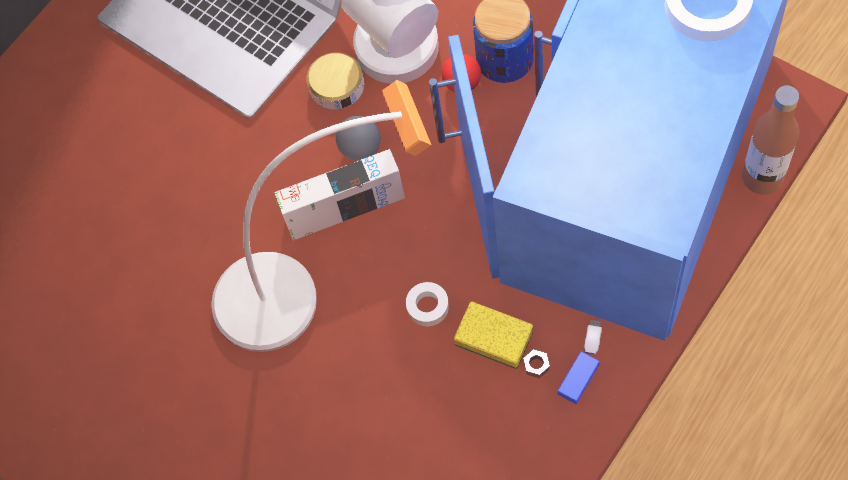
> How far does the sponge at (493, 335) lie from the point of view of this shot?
Looking through the camera, the sponge at (493, 335) is about 1.93 metres away.
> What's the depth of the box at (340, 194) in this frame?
The range from the camera to the box at (340, 194) is 1.97 metres.
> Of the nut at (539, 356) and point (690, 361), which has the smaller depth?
Between the nut at (539, 356) and point (690, 361), the one closer to the camera is the nut at (539, 356).
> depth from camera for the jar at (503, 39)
The jar at (503, 39) is at a depth of 2.01 metres.
